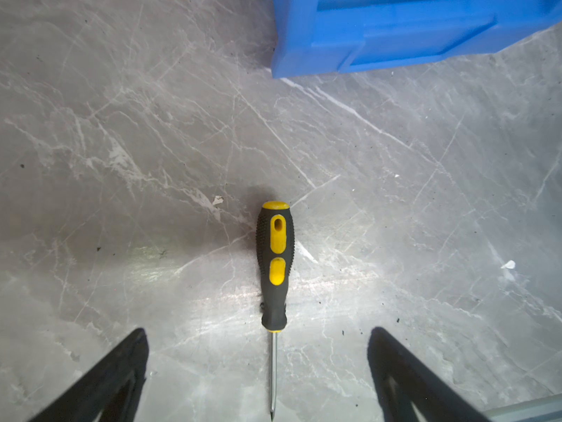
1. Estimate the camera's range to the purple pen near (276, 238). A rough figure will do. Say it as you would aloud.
No purple pen in view
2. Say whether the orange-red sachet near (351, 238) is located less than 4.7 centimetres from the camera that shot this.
Can't see any orange-red sachet
